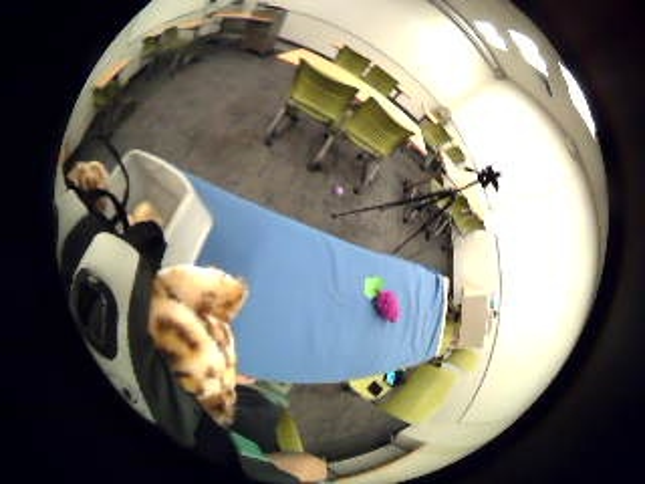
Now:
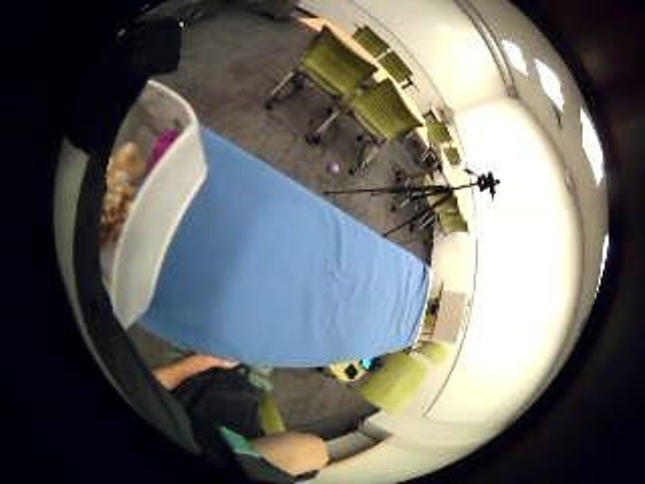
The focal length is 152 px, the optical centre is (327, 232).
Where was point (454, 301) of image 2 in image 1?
[476, 305]
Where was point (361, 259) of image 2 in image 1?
[361, 279]
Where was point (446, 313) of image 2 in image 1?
[470, 318]
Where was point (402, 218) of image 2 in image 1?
[414, 228]
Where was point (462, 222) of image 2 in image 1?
[478, 220]
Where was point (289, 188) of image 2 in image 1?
[283, 225]
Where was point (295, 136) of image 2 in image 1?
[297, 166]
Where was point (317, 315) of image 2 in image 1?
[321, 335]
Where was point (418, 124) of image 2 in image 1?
[410, 133]
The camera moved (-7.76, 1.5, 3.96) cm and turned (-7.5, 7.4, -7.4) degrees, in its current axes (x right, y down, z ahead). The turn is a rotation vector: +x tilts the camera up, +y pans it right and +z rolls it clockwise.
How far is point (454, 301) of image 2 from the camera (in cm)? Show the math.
Same point in image 1: (476, 305)
Lens distortion: too large to triangulate
Depth by eye ≈ 89.0 cm
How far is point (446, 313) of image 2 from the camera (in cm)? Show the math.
Same point in image 1: (470, 318)
Lens distortion: too large to triangulate
Depth by eye ≈ 90.6 cm
